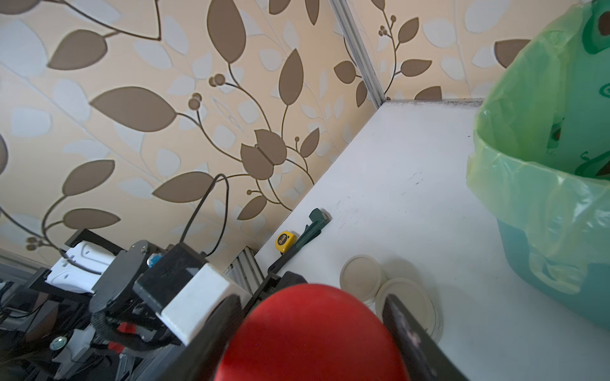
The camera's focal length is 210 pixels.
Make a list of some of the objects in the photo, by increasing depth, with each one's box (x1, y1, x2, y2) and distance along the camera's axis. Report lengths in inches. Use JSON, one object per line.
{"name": "white round lid", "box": [375, 278, 437, 335], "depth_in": 12.2}
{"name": "white round lid", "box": [340, 255, 382, 303], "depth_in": 14.7}
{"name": "dark green tool", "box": [268, 208, 330, 273], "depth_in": 23.7}

